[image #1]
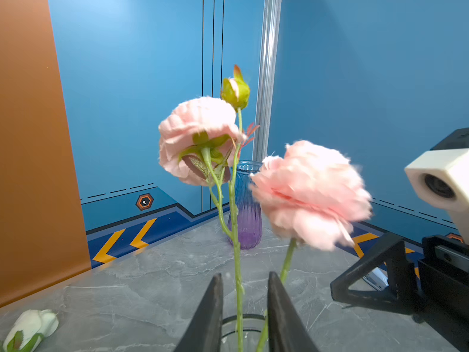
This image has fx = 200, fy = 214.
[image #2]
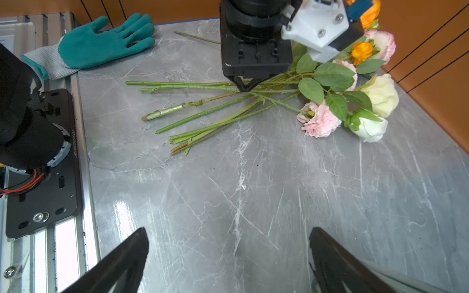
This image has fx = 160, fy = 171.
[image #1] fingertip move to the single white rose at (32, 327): Left: 332 millimetres, down: 258 millimetres, forward: 112 millimetres
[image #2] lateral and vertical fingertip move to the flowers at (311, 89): Right: 145 millimetres, up: 36 millimetres
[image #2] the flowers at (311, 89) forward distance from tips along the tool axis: 244 millimetres
